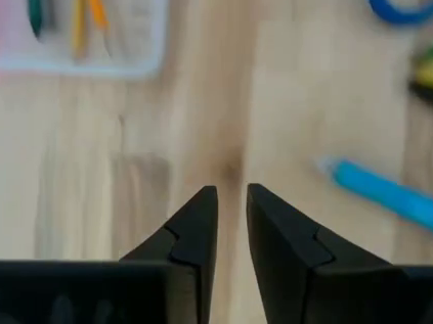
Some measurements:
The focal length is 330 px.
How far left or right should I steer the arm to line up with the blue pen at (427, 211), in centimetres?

right: 10.8

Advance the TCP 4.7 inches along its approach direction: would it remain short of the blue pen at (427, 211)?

No.

